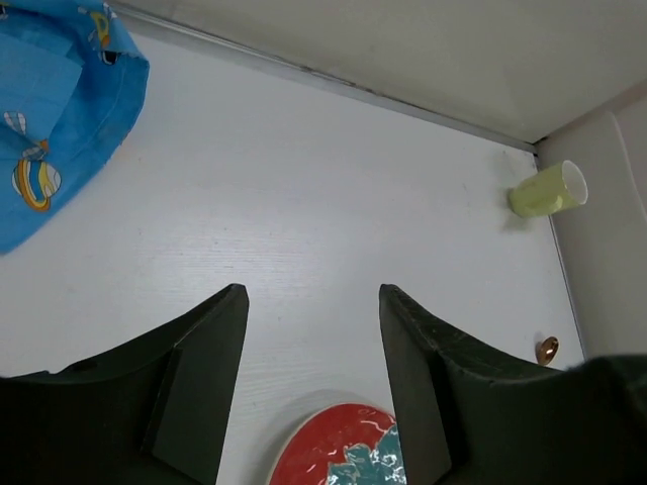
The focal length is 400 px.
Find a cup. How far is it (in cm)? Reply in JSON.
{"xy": [558, 189], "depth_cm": 68.0}
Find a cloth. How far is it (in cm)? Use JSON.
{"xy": [73, 66], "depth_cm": 36.1}
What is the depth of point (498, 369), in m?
0.068
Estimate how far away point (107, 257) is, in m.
0.373
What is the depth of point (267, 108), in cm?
52.0
